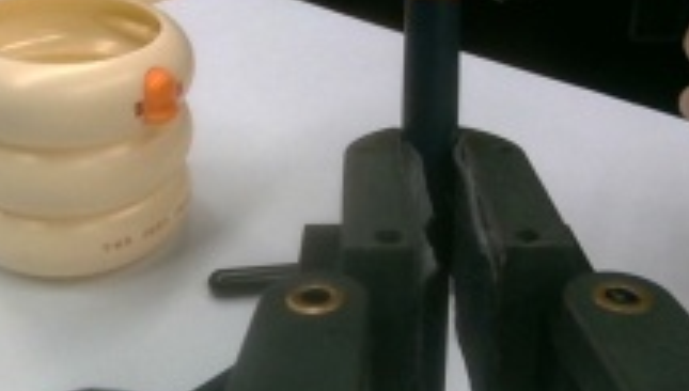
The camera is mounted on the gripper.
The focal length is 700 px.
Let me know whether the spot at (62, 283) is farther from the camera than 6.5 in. yes
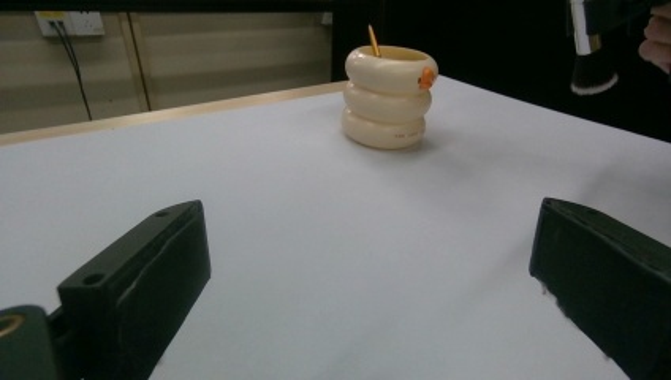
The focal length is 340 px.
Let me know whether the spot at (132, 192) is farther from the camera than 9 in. yes
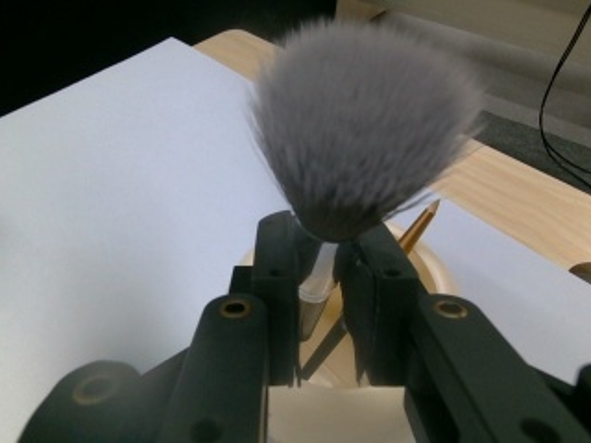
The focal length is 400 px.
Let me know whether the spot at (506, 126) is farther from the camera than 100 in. no
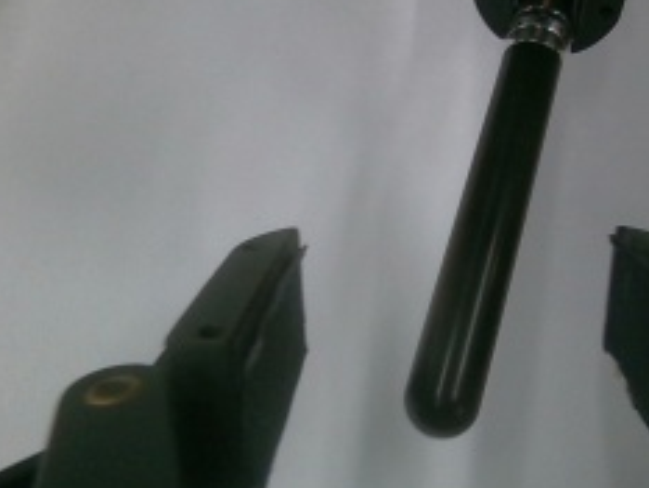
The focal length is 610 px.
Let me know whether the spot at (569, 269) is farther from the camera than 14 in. no
